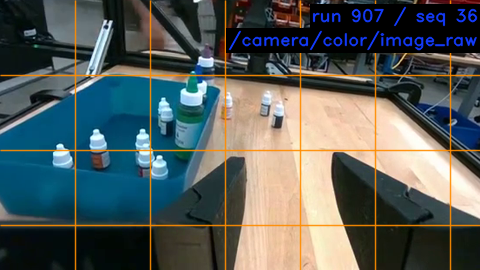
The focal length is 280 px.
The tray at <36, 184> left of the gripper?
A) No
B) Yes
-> B
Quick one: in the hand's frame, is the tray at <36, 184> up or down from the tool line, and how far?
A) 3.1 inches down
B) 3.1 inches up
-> A
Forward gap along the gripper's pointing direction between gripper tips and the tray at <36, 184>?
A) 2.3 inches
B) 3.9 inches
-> B
